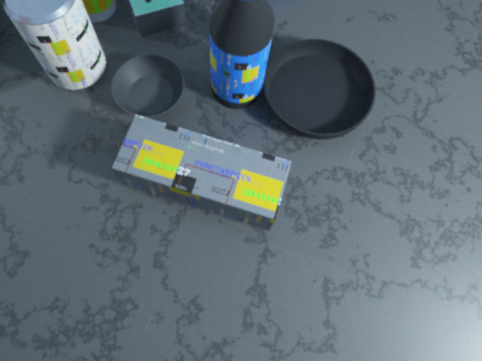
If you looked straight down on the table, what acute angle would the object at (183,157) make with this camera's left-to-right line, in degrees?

17

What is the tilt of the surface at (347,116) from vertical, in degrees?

90

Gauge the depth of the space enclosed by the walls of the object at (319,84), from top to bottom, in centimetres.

2.1

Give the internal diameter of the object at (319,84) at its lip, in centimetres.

11.7

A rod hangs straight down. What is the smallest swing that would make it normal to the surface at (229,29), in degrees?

65

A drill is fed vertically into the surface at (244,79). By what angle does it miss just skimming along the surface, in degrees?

0

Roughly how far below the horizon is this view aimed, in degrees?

72

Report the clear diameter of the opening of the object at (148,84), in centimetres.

7.6

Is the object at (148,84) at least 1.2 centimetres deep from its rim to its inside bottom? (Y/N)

Y.

